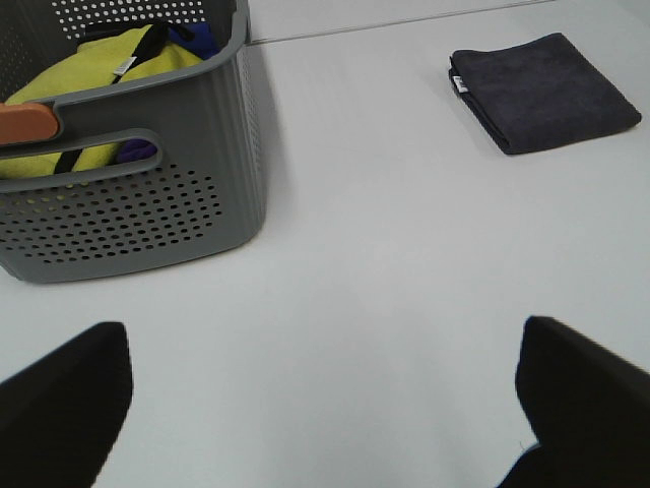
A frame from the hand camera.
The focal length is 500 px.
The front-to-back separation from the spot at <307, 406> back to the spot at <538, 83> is 0.186 m.
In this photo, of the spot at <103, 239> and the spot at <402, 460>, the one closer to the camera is the spot at <402, 460>.
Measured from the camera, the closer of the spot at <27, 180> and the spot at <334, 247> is the spot at <27, 180>.
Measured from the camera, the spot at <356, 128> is 0.542 m away.
